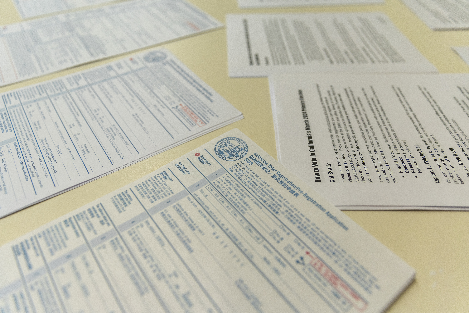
1. Checking: how far is the white paper form at column 319, row 45 from my camera right now? A rough figure will do. Reply in plain English.
Depth: 48 cm.
2. What distance is the spot at pixel column 440, row 125 from the camera at? A rough figure will do. Reply in plain English.
Roughly 37 cm.
3. From the camera's point of view, is the spot at pixel column 374, row 65 or the spot at pixel column 35, row 245 farther away? Reply in plain English.
The spot at pixel column 374, row 65, by depth.
